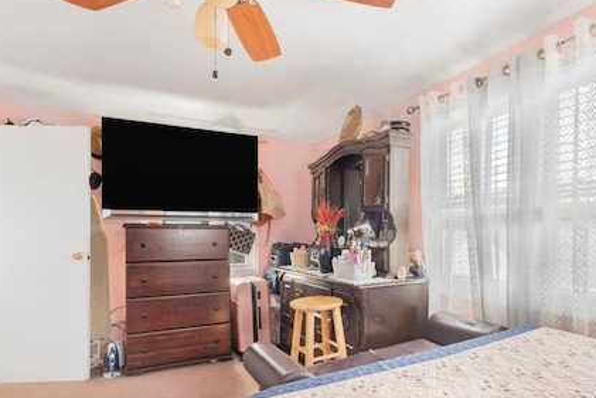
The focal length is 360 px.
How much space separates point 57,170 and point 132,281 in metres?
1.06

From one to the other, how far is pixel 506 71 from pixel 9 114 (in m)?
3.95

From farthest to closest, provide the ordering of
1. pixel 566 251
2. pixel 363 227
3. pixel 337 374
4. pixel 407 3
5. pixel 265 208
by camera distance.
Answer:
pixel 265 208 > pixel 363 227 > pixel 407 3 > pixel 566 251 > pixel 337 374

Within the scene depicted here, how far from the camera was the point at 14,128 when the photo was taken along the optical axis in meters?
3.28

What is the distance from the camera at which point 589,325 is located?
56.5 inches

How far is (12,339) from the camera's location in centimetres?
311

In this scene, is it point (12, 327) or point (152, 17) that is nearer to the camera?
point (152, 17)

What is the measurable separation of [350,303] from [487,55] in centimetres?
177

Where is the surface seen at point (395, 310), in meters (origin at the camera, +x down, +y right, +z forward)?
(0.73, 0.65, 2.25)

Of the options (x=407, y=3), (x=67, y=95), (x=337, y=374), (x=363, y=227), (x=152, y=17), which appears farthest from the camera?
(x=67, y=95)

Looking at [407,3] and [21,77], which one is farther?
[21,77]

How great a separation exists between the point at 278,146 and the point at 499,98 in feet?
8.97

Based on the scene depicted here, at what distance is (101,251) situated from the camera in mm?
3589

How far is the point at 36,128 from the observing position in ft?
10.8

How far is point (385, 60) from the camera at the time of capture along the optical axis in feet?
7.99

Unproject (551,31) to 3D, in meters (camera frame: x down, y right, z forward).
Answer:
(-0.89, 1.36, 1.82)

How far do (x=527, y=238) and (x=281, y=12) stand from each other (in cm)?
177

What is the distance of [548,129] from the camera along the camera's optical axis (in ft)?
5.39

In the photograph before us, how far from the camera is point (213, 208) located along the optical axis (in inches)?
145

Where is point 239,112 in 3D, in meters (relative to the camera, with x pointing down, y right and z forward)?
(-0.80, -0.51, 3.67)

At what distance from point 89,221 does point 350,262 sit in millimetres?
2198

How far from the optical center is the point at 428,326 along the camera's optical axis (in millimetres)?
2044

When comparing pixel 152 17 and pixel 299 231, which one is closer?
pixel 152 17
